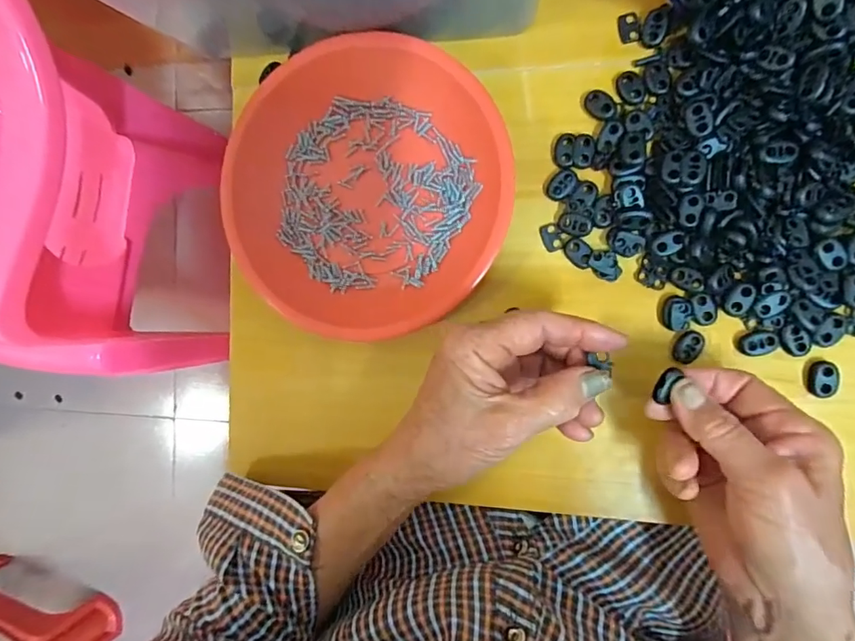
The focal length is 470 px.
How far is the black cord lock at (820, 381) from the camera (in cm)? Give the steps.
Edge pixels: (822, 359), (822, 398)
Real span ≈ 2.3 cm
Span in pixels = 398 - 359 = 39 px
Distance from the camera = focal length · real span / span in pixels = 470 · 2.3 / 39 = 27.7 cm
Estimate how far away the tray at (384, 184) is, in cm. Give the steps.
Edge pixels: (370, 31), (370, 340)
Real span ≈ 21.0 cm
Span in pixels = 340 - 31 = 309 px
Distance from the camera = focal length · real span / span in pixels = 470 · 21.0 / 309 = 31.9 cm
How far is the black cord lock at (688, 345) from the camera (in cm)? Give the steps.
Edge pixels: (688, 330), (688, 364)
Real span ≈ 2.2 cm
Span in pixels = 364 - 330 = 34 px
Distance from the camera = focal length · real span / span in pixels = 470 · 2.2 / 34 = 30.4 cm
